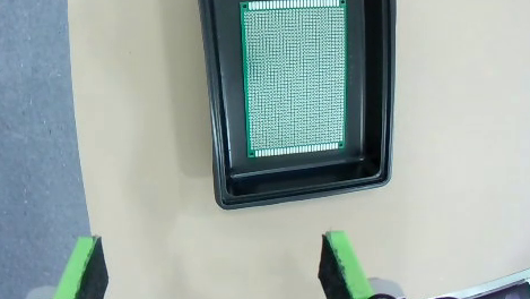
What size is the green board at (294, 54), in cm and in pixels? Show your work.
Physical size ≈ 11.8 cm
Edge pixels: (292, 0), (300, 152)
Apparent size = sqrt((300 - 292)^2 + (152 - 0)^2) = 152 px
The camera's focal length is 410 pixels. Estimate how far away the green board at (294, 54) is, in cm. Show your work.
Depth = focal length * physical size / apparent size = 410 * 11.8 / 152 = 31.8 cm
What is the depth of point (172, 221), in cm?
33.5
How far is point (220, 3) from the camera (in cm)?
28.0
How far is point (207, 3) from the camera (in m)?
0.251
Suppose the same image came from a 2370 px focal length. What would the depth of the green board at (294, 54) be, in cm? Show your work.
Depth = focal length * physical size / apparent size = 2370 * 11.8 / 152 = 184.0 cm
